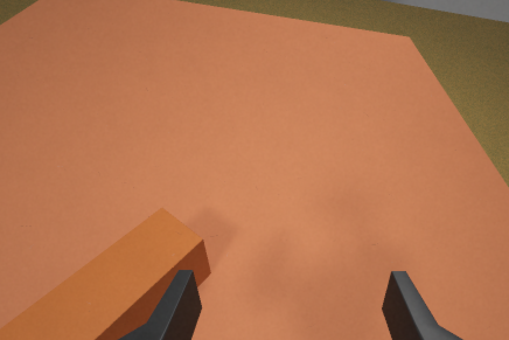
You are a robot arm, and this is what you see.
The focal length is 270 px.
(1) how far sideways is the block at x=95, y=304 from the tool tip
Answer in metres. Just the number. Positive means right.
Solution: -0.134
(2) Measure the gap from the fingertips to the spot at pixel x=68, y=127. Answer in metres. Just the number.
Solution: 0.430
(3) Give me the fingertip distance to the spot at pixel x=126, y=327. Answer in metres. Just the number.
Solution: 0.155
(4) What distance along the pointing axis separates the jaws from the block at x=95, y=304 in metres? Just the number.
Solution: 0.040
